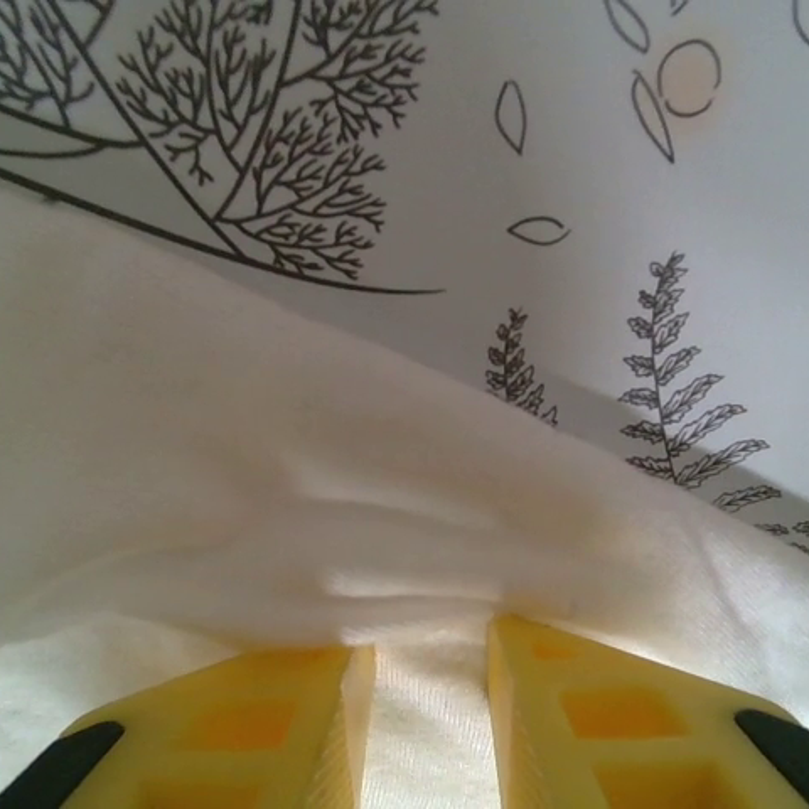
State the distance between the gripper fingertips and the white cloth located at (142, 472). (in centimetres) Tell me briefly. Looks like 4.7 centimetres.
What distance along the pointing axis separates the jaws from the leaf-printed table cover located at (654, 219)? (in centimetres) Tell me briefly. 0.7 centimetres from the fingertips.
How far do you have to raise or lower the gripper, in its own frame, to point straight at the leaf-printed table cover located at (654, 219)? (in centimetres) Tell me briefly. Shift 5.8 centimetres up.
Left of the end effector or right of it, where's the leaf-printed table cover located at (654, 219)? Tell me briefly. I'd say right.
